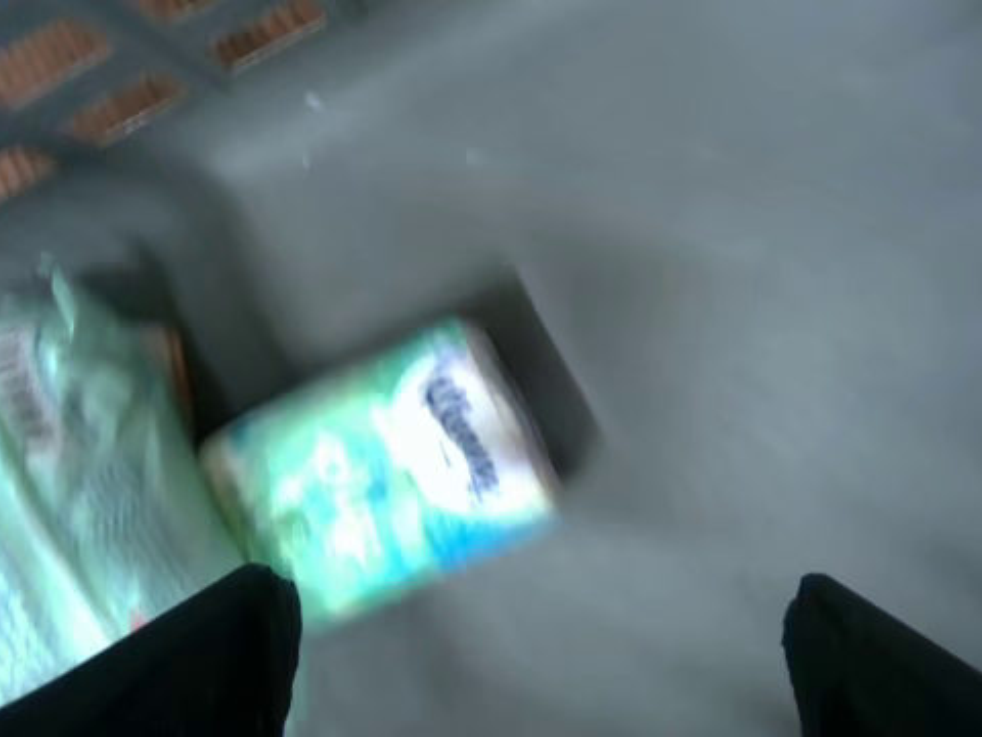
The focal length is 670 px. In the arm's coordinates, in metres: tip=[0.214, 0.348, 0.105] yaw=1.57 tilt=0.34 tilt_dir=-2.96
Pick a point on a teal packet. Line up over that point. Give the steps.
Teal packet: pixel (383, 480)
Going straight down, the gripper lands at: (545, 492)
Gap right in the image ≈ -0.036 m
Gap up in the image ≈ 0.002 m
Image right, in the arm's axes = (cos(yaw), sin(yaw)) = (cos(1.57), sin(1.57)) = (0.001, 1.000)
Image up, in the arm's axes = (-sin(yaw), cos(yaw)) = (-1.000, 0.001)
Move = gap right × image right + gap up × image up = -0.036 × (0.001, 1.000) + 0.002 × (-1.000, 0.001) = (-0.002, -0.036) m
Target = tip + move = (0.214, 0.348) + (-0.002, -0.036) = (0.212, 0.312) m
Length of the move = √((-0.002)² + (-0.036)²) = 0.036 m
Lined up already (within 0.02 m)? 0.036 ≥ 0.02, so no
